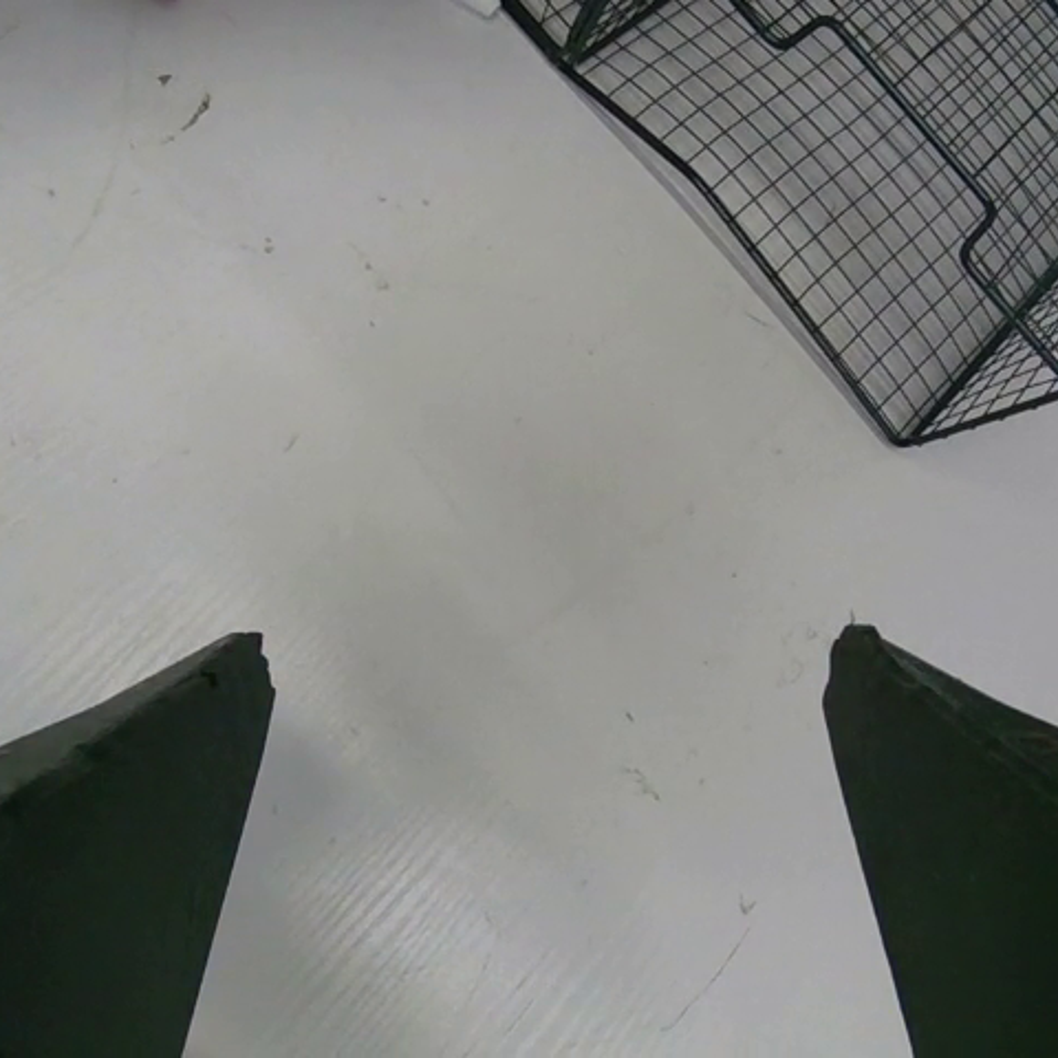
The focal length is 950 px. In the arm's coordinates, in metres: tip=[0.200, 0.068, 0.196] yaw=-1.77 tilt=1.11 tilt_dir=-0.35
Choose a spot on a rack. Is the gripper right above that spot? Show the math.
Rack: at (1037, 188)
Going straight down, the gripper lands at: (386, 696)
Error right in the image ≈ 0.311 m
Error up in the image ≈ 0.254 m
Image right, in the arm's axes = (cos(yaw), sin(yaw)) = (cos(-1.77), sin(-1.77)) = (-0.198, -0.980)
Image up, in the arm's axes = (-sin(yaw), cos(yaw)) = (0.980, -0.198)
Move = error right · image right + error up · image up = 0.311 · (-0.198, -0.980) + 0.254 · (0.980, -0.198) = (0.187, -0.355) m
New position = tip + move = (0.200, 0.068) + (0.187, -0.355) = (0.387, -0.287) m
Length of the move = √(0.187² + (-0.355)²) = 0.401 m
Lined up (within 0.02 m)? 0.401 ≥ 0.02, so no
